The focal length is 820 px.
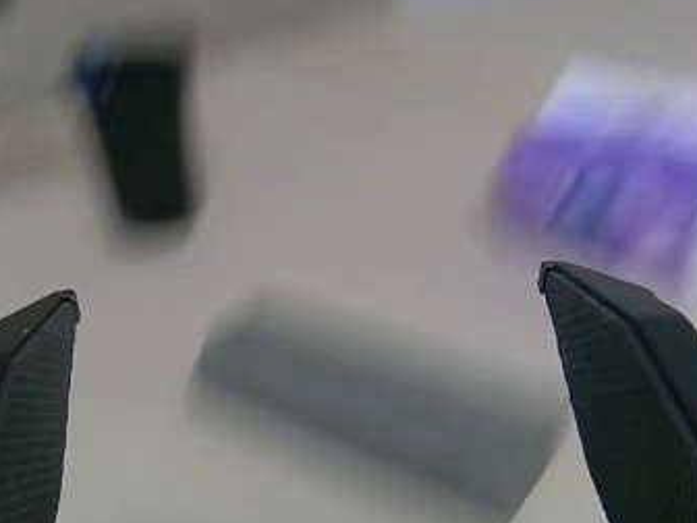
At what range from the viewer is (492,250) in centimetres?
49.0

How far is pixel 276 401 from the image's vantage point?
0.357 meters

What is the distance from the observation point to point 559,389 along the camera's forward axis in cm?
37.6

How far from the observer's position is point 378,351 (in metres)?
0.371

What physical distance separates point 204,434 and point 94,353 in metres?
0.096

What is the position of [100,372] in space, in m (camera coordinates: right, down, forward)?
(-0.128, 0.057, 0.407)

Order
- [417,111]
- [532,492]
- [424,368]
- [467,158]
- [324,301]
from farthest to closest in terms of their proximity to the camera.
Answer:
1. [417,111]
2. [467,158]
3. [324,301]
4. [424,368]
5. [532,492]

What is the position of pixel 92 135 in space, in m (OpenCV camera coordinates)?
(-0.161, -0.079, 0.499)

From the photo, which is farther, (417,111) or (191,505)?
(417,111)

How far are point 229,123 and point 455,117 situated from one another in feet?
0.643

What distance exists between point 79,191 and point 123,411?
279mm

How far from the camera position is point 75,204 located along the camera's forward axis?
1.933 ft

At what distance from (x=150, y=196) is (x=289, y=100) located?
0.274 metres

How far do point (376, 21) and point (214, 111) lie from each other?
326mm

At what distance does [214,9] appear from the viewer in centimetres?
136.1

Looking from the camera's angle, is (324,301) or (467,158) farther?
(467,158)

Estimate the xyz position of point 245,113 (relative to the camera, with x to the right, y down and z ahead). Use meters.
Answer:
(-0.095, -0.135, 0.739)

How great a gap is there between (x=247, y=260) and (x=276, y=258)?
0.018m

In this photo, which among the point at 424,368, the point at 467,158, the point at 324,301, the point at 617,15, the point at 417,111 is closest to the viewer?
the point at 424,368

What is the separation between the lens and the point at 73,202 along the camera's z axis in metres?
0.593

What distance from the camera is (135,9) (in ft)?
4.158

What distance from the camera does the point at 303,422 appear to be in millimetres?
351

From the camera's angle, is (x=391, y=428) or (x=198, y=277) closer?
(x=391, y=428)
